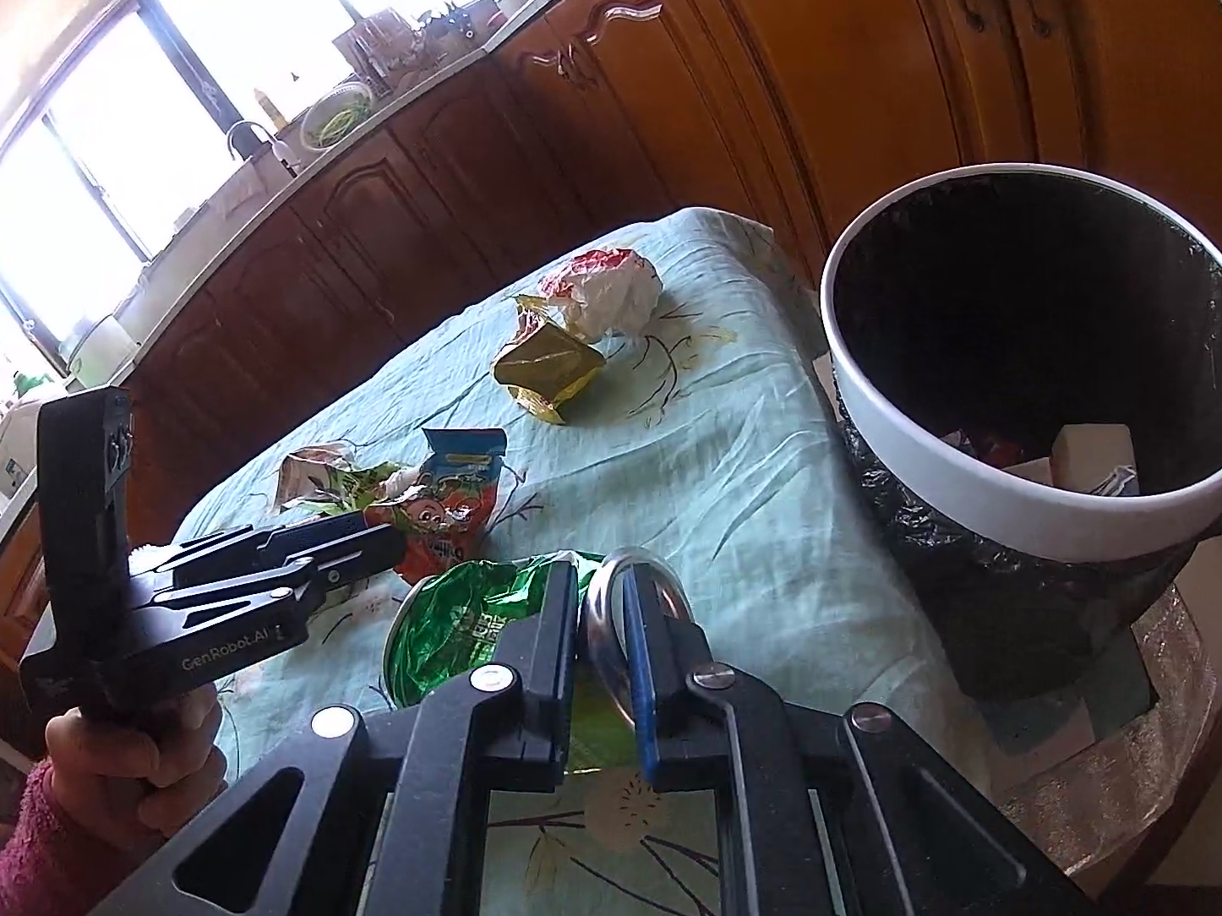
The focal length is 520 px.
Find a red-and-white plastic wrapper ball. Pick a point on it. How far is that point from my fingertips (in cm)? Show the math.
Where the fingertips would meet: pixel (598, 585), depth ≈ 12.9 cm
Red-and-white plastic wrapper ball: pixel (604, 291), depth ≈ 25.6 cm
Forward = object depth − fingertip depth = 25.6 − 12.9 = 12.7 cm
Right of the fingertips ≈ 0.4 cm
Down from the fingertips ≈ -11.3 cm
Straight-line distance = √(forward² + right² + down²) = √(12.7² + 0.4² + (-11.3)²) = 17.0 cm
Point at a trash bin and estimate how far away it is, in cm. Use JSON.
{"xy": [1012, 302], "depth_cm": 20.7}
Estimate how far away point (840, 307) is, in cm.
17.9
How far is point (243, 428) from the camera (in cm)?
138.7
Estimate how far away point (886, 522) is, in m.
0.15
